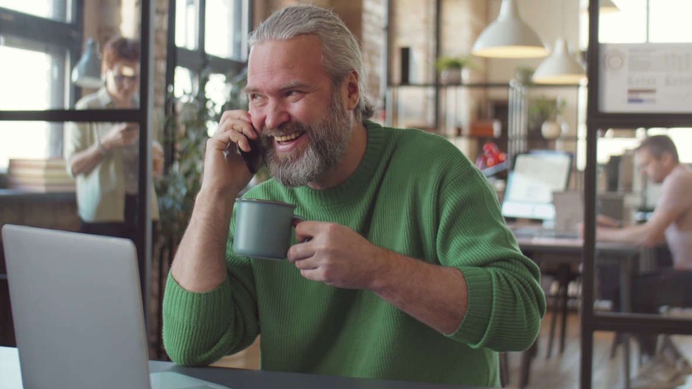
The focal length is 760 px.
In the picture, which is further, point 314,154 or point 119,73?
point 119,73

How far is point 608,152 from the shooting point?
199 cm

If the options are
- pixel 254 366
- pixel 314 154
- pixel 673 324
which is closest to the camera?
pixel 314 154

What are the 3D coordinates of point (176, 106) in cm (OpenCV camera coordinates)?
(-94, -49, 423)

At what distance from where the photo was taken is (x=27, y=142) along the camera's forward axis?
2272mm

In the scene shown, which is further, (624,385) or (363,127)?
(624,385)

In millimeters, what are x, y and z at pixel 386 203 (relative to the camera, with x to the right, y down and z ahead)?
(77, 18, 1459)

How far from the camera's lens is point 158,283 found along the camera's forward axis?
386 centimetres

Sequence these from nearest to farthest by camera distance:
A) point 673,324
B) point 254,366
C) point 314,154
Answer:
point 314,154
point 673,324
point 254,366

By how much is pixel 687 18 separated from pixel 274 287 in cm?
133

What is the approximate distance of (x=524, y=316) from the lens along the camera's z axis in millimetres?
1311

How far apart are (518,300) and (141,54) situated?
49.8 inches

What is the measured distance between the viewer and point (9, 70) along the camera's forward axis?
226cm

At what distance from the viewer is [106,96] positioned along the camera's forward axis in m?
2.21

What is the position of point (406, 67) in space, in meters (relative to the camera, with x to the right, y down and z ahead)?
(0.54, -1.14, 6.78)

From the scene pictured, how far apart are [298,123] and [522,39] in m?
3.48

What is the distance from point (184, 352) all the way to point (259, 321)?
19 cm

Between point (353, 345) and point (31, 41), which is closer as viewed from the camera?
point (353, 345)

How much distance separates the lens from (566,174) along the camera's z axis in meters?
4.77

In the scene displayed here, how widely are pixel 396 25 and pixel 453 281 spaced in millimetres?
7203

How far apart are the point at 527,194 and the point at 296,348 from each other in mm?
3623

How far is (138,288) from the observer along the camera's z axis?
0.82 meters

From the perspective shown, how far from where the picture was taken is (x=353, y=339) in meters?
1.43
